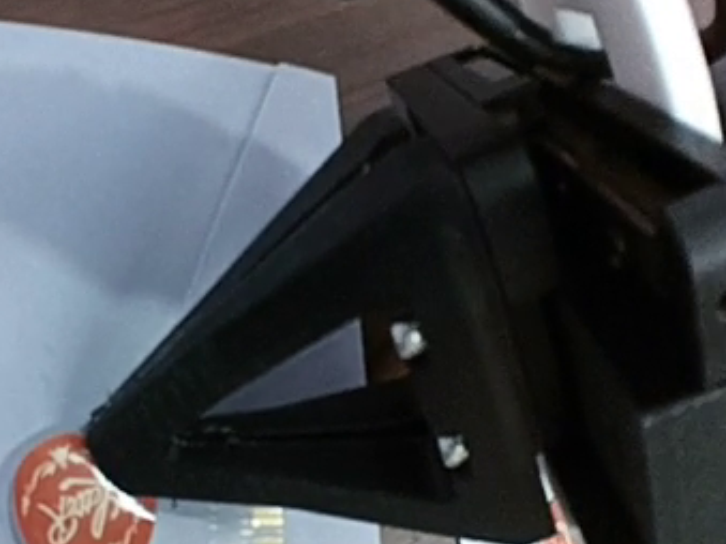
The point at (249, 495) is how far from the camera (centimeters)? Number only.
11.9
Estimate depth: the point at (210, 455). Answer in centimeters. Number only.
12.0
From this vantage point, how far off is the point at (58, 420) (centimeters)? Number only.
12.8
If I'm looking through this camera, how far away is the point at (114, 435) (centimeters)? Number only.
11.6
